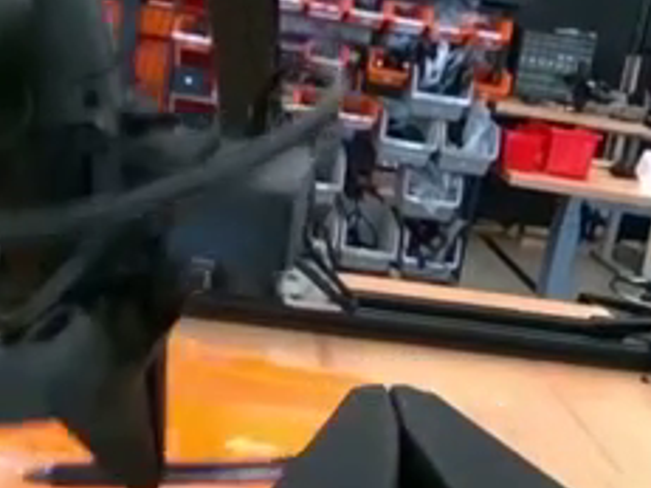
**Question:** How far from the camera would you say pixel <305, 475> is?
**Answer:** 7.9 cm.

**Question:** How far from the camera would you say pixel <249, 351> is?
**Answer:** 65.9 cm.

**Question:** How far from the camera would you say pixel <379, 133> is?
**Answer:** 218.0 cm.

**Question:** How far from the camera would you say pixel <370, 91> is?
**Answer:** 224.5 cm.

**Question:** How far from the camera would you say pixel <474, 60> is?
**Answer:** 220.9 cm.

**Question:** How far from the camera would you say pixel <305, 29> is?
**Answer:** 226.2 cm.

